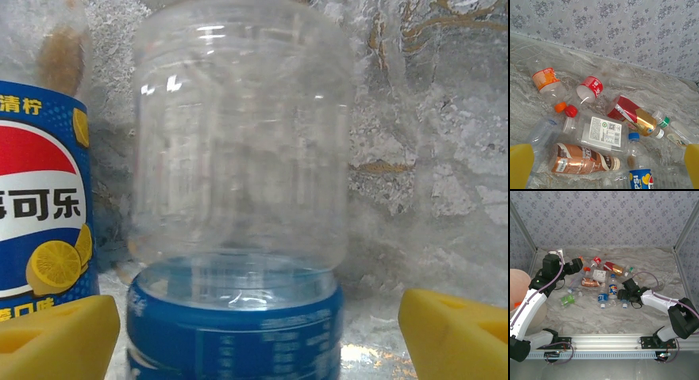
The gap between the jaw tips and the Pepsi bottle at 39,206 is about 7.7 cm.
